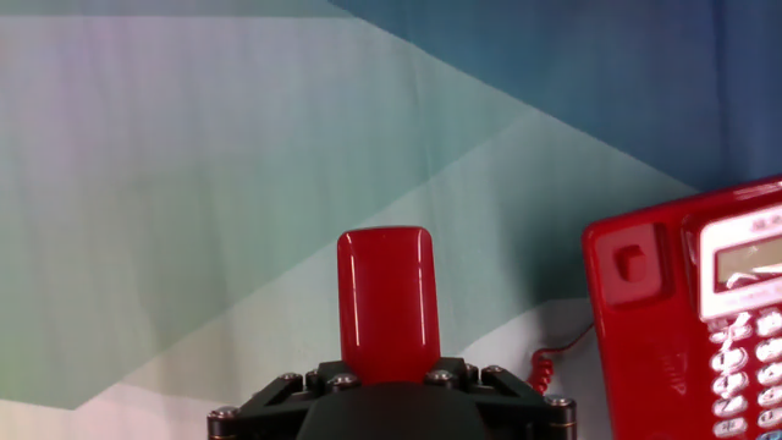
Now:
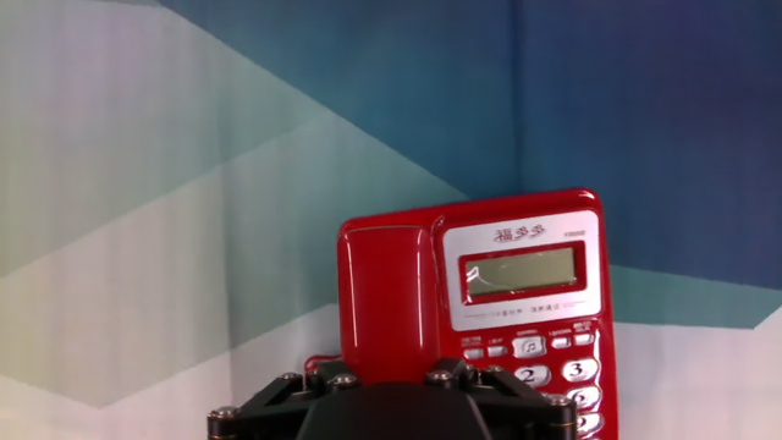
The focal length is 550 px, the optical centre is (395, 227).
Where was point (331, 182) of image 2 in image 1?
[542, 181]
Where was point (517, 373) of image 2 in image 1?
[758, 349]
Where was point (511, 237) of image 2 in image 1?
[765, 226]
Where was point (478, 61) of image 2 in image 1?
[681, 42]
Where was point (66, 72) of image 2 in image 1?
[263, 96]
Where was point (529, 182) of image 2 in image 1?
[736, 160]
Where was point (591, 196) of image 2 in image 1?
out of view
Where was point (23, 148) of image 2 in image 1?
[229, 180]
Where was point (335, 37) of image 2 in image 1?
[536, 30]
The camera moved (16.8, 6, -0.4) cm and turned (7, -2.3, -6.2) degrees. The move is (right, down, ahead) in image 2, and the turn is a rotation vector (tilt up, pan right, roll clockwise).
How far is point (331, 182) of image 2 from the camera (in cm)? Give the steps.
In image 1: (542, 181)
Lens distortion: small
Corrected for the turn = (542, 181) rotated by (-7, 2.3, 6.2) degrees = (566, 266)
Parallax in x = 566 − 331 = 235 px
Pixels from centre = 566 − 395 = 171 px
Depth = (focal length × move right − pixels from centre × move ahead) / parallax = (550 × 16.8 − 171 × (-0.4)) / 235 = (9240 − (-68.4)) / 235 = 9308.4 / 235 = 39.6 cm
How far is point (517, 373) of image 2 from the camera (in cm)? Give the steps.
In image 1: (758, 349)
Lens distortion: small
Corrected for the turn = (758, 349) rotated by (-7, 2.3, 6.2) degrees = (786, 470)
Parallax in x = 786 − 517 = 269 px
Pixels from centre = 786 − 395 = 391 px
Depth = (focal length × move right − pixels from centre × move ahead) / parallax = (550 × 16.8 − 391 × (-0.4)) / 269 = (9240 − (-156.4)) / 269 = 9396.4 / 269 = 34.9 cm
